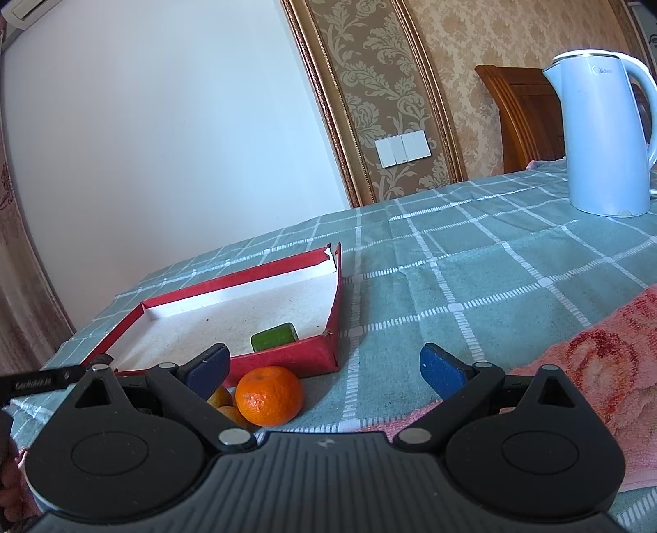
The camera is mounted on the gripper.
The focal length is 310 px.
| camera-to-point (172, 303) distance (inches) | 16 |
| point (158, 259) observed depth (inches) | 37 |
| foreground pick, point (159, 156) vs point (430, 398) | point (430, 398) |
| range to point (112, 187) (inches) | 33 |
